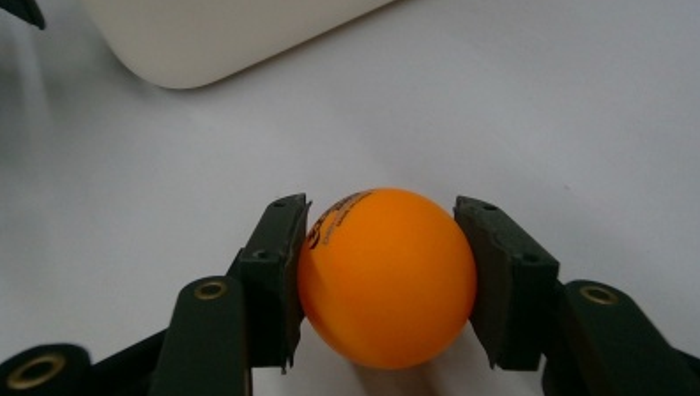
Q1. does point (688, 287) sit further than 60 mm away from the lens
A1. Yes.

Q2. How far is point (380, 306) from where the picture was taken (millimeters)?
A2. 63 mm.

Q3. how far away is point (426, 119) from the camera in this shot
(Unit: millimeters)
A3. 162 mm.

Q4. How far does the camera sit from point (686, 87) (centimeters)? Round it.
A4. 16 cm.

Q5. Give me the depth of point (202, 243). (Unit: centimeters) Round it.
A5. 14 cm.

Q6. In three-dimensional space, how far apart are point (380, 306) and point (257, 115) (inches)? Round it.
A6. 5 in.

